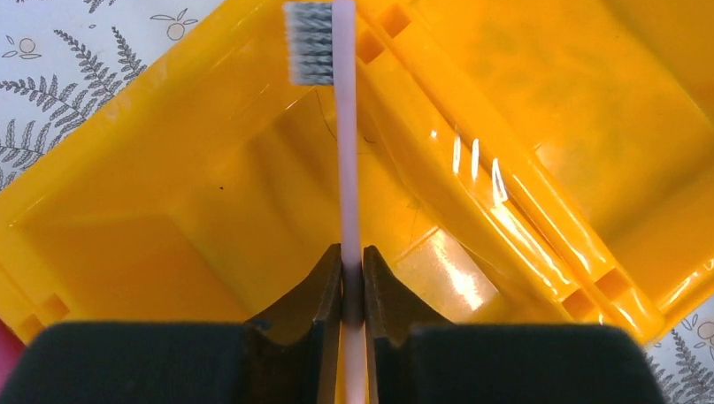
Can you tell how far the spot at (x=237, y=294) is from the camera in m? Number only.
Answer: 0.180
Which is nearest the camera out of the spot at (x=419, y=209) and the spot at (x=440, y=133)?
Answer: spot at (x=440, y=133)
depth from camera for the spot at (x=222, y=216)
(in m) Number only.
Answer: 0.180
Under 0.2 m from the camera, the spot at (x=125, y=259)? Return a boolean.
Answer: True
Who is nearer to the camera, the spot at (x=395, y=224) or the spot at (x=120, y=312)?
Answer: spot at (x=120, y=312)
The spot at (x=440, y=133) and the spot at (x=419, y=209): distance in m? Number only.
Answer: 0.080
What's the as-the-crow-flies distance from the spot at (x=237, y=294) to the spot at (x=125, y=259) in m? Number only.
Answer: 0.057
